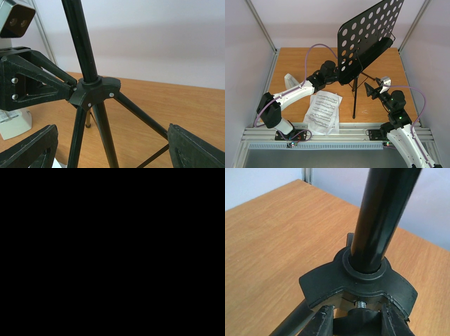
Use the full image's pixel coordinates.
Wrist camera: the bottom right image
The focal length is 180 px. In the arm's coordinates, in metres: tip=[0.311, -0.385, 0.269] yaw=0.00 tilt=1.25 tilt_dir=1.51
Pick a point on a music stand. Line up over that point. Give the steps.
Music stand: at (387, 197)
Spot straight below the gripper: (356, 315)
Gap right in the picture ≈ 0.001 m
Gap up in the picture ≈ 0.020 m
Picture right, in the arm's axes = (cos(yaw), sin(yaw)) = (cos(0.00), sin(0.00)) = (1.000, 0.000)
Picture up, in the arm's axes = (-sin(yaw), cos(yaw)) = (0.000, 1.000)
Move = gap right × picture right + gap up × picture up = 0.001 × (1.000, 0.000) + 0.020 × (0.000, 1.000) = (0.001, 0.020) m
New position = tip + move = (0.311, -0.385) + (0.001, 0.020) = (0.312, -0.365) m
Length of the move = √(0.001² + 0.020²) = 0.02002 m
Already lined up (within 0.02 m)? 0.02002 ≥ 0.02, so no
